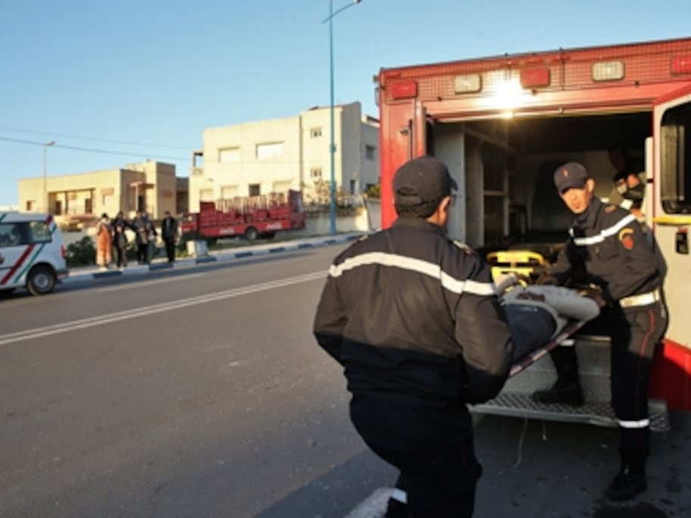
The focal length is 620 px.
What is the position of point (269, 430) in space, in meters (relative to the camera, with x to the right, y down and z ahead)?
(-0.57, 1.29, 4.66)

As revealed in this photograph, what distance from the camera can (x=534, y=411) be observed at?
4.02 m

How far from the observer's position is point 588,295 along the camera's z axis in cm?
400

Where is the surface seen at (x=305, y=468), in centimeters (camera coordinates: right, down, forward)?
(-26, 134, 397)

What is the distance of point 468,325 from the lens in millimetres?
2109

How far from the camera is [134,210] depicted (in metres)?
53.8

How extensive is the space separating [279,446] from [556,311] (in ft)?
6.84

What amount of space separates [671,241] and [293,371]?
12.0 feet

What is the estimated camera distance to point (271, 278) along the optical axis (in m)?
15.0

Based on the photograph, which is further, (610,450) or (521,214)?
(521,214)

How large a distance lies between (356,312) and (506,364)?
22.0 inches

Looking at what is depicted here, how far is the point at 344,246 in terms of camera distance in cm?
2746

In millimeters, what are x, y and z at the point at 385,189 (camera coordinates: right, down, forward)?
(292, -507, 4546)

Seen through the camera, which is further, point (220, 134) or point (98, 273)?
point (220, 134)

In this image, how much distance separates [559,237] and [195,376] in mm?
5518

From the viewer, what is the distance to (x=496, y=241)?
299 inches

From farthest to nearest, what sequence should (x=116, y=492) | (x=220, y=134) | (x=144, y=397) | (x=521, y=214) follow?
(x=220, y=134) → (x=521, y=214) → (x=144, y=397) → (x=116, y=492)

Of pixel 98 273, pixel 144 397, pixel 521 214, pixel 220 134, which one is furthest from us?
pixel 220 134

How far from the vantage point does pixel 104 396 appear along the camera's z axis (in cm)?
555

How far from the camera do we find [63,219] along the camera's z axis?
50.8m

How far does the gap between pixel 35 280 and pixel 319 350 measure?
9.05 m

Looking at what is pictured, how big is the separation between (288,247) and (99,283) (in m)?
12.2

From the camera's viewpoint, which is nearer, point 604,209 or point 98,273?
point 604,209
